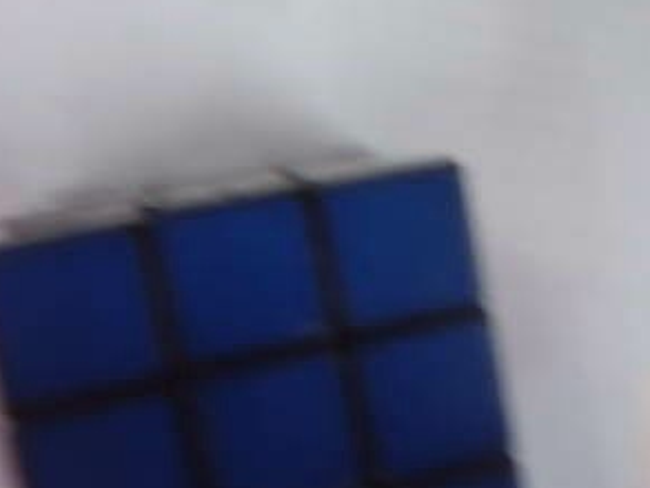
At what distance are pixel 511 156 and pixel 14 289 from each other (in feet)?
0.312

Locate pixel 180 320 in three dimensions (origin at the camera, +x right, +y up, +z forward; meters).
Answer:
(-0.016, -0.009, 0.119)

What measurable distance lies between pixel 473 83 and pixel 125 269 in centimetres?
8.3

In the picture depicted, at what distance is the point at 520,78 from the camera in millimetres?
179

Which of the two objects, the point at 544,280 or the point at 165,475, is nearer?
the point at 165,475

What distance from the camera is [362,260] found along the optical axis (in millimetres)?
121

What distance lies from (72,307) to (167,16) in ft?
0.224

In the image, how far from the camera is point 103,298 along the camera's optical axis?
0.117 m

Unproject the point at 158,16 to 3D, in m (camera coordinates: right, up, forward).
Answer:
(-0.027, 0.037, 0.169)

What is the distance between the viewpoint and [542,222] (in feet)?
0.598

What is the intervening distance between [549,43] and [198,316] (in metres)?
0.093

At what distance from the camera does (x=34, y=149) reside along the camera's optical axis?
0.169 metres

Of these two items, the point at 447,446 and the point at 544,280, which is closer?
the point at 447,446

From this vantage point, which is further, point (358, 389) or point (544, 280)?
point (544, 280)

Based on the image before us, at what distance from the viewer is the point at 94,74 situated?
0.552ft

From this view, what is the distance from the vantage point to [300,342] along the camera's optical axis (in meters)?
0.121

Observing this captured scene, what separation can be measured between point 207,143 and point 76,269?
59mm

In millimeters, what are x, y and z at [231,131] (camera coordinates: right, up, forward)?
(-16, 19, 172)

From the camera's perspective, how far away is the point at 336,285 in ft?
0.396

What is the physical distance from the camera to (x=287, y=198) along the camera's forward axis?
0.119m

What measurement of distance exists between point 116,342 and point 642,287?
0.108 meters
